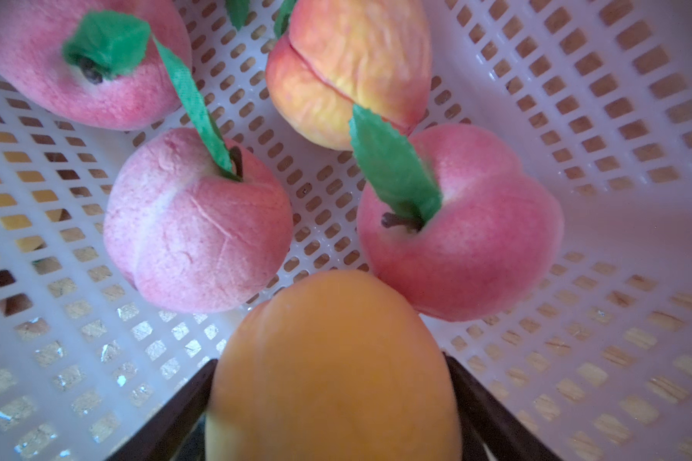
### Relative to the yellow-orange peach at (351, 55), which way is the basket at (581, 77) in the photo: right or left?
right

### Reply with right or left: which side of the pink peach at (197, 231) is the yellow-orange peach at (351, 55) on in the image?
right

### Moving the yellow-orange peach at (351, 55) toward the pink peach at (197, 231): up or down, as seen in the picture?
down

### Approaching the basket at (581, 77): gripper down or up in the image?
up

